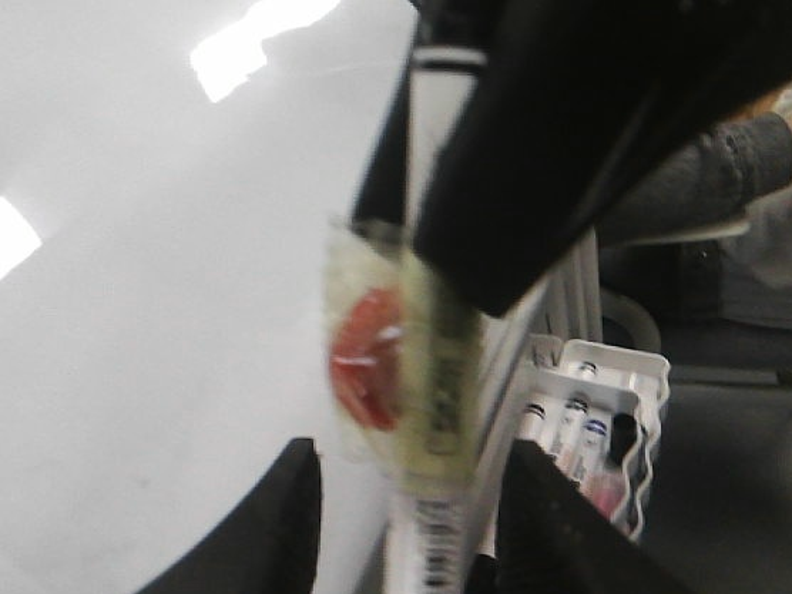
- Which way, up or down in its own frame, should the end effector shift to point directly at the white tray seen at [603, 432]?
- Down.
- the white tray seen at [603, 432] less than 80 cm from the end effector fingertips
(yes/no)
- Yes.
